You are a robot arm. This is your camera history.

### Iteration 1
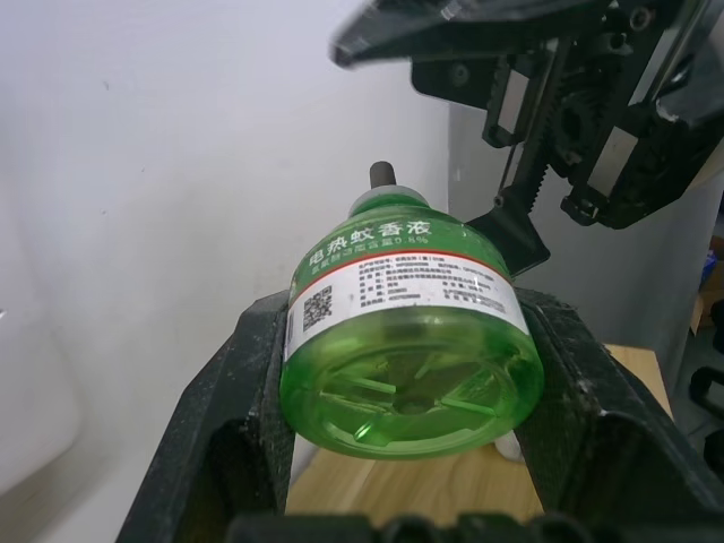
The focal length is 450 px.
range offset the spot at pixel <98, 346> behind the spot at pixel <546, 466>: 19.0 cm
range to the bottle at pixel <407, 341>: 6.0 cm

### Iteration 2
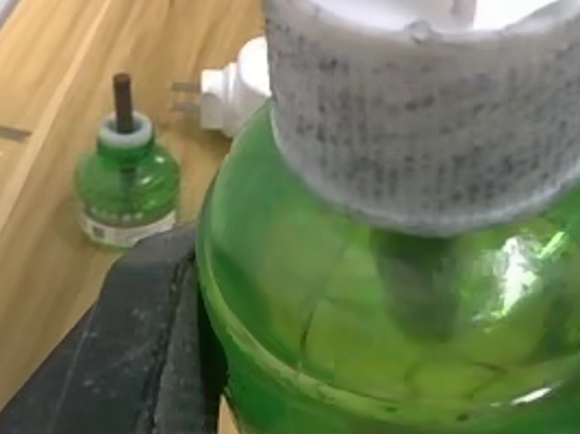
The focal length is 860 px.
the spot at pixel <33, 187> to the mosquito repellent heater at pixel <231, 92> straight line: 9.8 cm
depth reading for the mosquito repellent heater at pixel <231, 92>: 40.1 cm
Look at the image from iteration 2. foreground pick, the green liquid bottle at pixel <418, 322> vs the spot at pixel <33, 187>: the green liquid bottle at pixel <418, 322>
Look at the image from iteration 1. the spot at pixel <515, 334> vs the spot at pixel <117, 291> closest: the spot at pixel <515, 334>

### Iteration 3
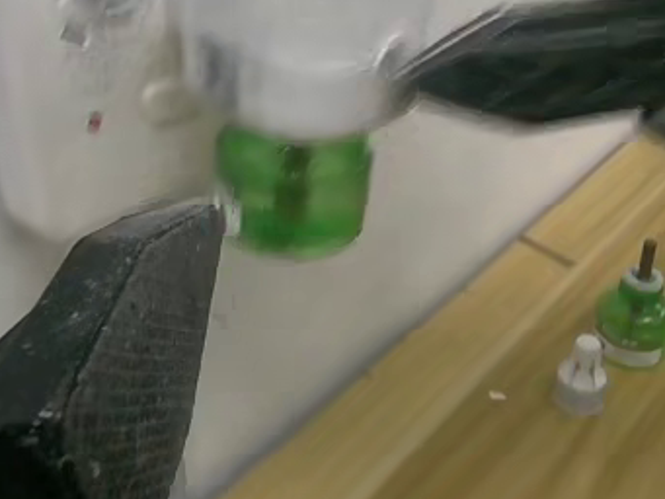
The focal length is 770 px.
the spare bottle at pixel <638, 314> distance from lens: 40.0 cm
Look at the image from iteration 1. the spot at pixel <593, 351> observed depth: 6.8 cm
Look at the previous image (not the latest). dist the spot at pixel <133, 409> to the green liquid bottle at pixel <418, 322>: 2.3 cm
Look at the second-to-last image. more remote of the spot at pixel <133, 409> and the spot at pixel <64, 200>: the spot at pixel <64, 200>
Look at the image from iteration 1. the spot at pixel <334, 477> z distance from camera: 33.0 cm
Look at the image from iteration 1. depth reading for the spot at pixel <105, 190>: 25.6 cm
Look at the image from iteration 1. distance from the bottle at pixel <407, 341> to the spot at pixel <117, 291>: 25.8 cm
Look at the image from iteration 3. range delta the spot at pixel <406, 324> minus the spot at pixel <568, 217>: -8.3 cm
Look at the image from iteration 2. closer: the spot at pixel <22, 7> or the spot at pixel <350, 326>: the spot at pixel <350, 326>
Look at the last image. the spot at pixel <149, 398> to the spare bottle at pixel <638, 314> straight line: 36.8 cm
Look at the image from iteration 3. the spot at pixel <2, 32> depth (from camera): 17.5 cm
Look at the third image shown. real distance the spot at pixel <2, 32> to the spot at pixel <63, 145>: 3.2 cm
